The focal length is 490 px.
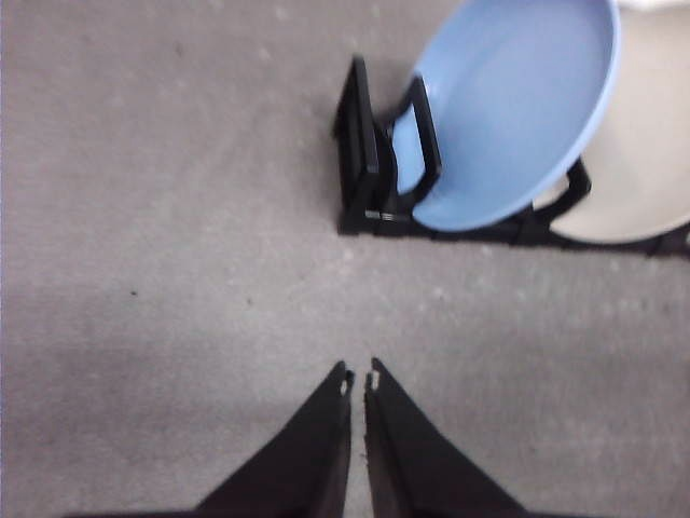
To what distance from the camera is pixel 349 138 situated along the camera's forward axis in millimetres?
397

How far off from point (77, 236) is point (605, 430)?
0.396 meters

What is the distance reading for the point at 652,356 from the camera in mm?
405

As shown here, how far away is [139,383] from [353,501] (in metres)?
0.146

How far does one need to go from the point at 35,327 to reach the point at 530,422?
1.076 ft

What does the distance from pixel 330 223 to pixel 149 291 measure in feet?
0.471

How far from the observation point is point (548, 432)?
1.139 feet

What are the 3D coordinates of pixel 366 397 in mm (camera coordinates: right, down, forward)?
(2, 31, 107)

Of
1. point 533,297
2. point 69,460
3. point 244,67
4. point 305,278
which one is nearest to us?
point 69,460

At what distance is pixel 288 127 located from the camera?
1.432ft

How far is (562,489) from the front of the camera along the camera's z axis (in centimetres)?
32.8

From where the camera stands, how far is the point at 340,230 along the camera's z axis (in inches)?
15.39

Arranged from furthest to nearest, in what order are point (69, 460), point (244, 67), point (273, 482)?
1. point (244, 67)
2. point (69, 460)
3. point (273, 482)

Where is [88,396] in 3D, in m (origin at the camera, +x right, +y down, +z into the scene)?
(-0.155, 0.080, 0.283)

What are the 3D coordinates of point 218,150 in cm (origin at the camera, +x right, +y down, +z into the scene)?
(-11.5, -8.8, 40.2)

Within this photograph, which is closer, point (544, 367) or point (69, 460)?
point (69, 460)

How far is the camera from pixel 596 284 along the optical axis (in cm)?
43.3

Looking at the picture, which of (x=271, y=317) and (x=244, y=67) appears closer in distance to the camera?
(x=271, y=317)

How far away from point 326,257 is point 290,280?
0.035m

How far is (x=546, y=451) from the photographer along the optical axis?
1.113 ft

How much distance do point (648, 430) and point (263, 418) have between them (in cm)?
28.5

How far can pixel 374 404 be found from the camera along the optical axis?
10.2cm

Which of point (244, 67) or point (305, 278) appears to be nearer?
point (305, 278)
